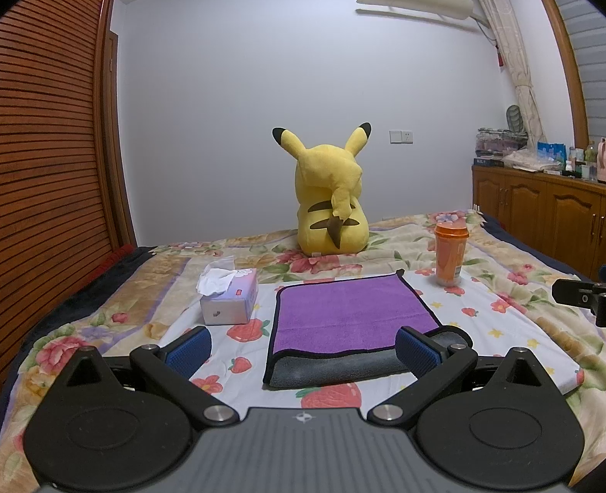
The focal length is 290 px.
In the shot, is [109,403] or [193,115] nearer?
[109,403]

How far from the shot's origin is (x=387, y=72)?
159.4cm

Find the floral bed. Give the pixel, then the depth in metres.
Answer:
(506, 304), 0.452 metres

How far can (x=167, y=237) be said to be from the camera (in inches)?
72.49

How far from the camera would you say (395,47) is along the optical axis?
5.050 feet

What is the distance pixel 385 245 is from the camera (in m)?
0.916

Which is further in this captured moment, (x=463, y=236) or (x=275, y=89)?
(x=275, y=89)

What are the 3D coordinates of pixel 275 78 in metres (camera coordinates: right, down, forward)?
(-0.173, -1.066, 1.589)

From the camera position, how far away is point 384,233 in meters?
1.034

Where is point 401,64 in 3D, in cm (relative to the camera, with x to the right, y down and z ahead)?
(65.6, -124.5, 157.4)

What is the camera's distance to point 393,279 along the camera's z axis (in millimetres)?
624

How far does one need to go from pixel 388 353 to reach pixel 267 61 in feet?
5.970

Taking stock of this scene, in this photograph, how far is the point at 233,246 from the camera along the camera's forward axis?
1056mm

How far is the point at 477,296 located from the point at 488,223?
0.673 m

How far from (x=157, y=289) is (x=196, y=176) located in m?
1.247

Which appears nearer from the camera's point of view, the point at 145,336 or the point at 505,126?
the point at 145,336

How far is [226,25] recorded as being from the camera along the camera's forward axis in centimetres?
144.5

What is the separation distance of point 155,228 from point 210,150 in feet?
2.187
